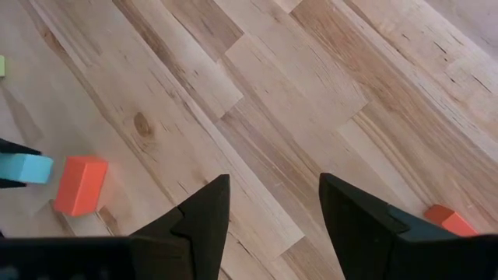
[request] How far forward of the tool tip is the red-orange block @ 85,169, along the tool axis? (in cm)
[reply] 14.7 cm.
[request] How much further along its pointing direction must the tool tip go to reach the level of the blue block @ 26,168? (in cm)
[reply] 14.9 cm from the fingertips.
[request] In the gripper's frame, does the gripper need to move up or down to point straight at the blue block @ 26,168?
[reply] Shift down.
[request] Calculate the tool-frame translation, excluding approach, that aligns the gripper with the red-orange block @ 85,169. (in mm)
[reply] Go 194 mm left and 69 mm down.
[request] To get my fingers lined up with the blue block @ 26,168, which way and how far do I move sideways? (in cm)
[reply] 26.0 cm left or so.
